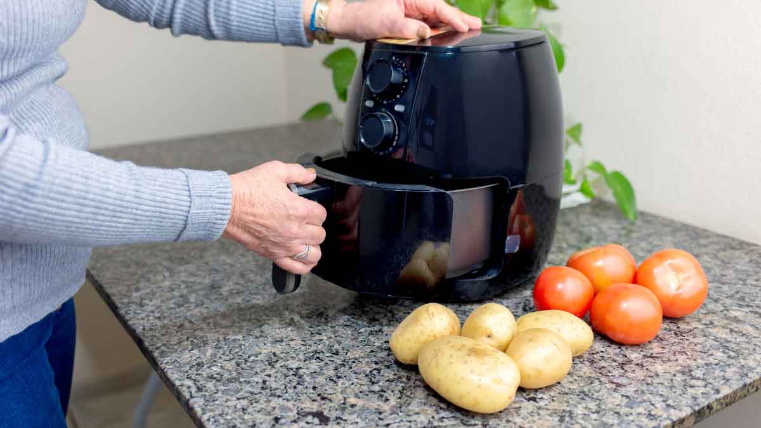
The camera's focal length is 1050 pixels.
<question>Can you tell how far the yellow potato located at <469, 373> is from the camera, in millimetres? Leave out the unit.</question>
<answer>979</answer>
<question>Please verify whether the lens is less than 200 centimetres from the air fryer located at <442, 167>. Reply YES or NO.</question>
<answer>YES</answer>
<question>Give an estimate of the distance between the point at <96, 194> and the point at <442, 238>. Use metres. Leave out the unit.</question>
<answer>0.362</answer>
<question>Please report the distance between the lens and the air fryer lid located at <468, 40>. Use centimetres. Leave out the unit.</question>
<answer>113.6</answer>
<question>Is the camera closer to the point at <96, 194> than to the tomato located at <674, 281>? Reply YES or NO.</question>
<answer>YES</answer>
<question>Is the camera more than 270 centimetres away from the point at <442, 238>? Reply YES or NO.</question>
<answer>NO</answer>
